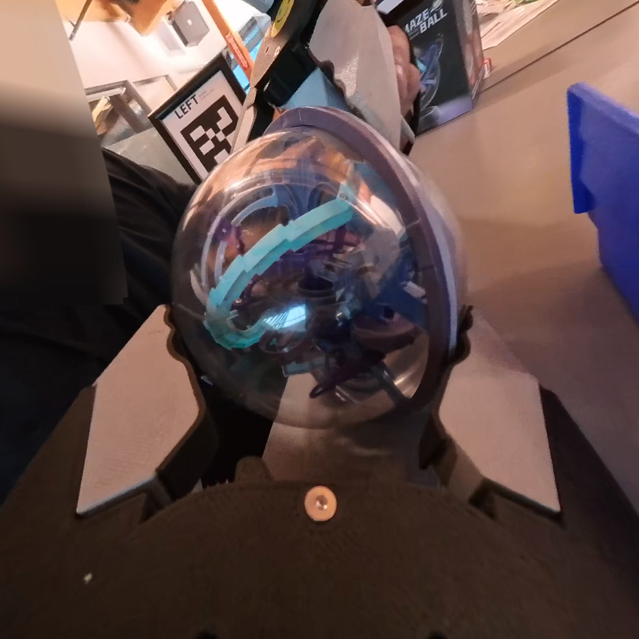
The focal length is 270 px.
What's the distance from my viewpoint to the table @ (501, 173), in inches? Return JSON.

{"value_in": 11.3}

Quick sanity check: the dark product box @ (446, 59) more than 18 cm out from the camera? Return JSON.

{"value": true}

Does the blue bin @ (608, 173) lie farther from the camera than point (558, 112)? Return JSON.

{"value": false}

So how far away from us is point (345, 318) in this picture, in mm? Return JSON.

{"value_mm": 104}

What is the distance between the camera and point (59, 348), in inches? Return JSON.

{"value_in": 10.2}

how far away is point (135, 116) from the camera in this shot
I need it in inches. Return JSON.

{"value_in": 154.5}

